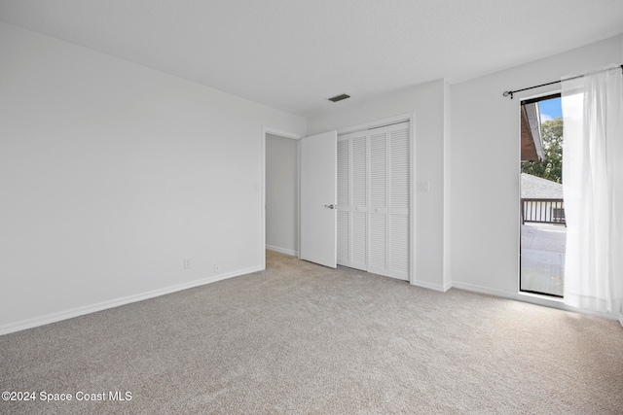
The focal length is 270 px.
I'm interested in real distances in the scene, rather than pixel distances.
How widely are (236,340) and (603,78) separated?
151 inches

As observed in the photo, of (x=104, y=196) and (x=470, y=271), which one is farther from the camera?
(x=470, y=271)

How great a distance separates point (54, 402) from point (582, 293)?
13.1ft

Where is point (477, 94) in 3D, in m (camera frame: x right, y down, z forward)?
(1.94, -1.32, 3.14)

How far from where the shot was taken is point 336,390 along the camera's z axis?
154cm

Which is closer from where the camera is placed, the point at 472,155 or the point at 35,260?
the point at 35,260

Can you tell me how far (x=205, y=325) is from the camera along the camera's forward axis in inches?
91.6

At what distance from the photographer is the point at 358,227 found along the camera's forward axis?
4102mm

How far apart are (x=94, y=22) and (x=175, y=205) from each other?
179 cm

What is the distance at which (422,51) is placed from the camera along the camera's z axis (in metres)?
2.59

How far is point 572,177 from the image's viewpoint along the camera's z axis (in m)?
2.51

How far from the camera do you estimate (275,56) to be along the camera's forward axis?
8.83 feet

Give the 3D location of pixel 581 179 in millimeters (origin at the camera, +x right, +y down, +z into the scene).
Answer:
(2476, -259, 2461)

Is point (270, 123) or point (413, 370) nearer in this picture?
point (413, 370)

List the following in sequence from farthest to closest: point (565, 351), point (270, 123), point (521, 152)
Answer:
point (270, 123) → point (521, 152) → point (565, 351)

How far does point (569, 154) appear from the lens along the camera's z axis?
2.52m

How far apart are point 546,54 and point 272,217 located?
4662 mm

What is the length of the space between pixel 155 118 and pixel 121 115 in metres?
0.32

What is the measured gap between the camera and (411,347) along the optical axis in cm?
197

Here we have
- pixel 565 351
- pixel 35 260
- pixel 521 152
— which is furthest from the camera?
pixel 521 152

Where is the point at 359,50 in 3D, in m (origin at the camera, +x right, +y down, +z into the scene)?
(0.46, -1.50, 2.56)

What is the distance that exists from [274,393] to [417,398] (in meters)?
0.79

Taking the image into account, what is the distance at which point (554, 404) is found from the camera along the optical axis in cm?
142
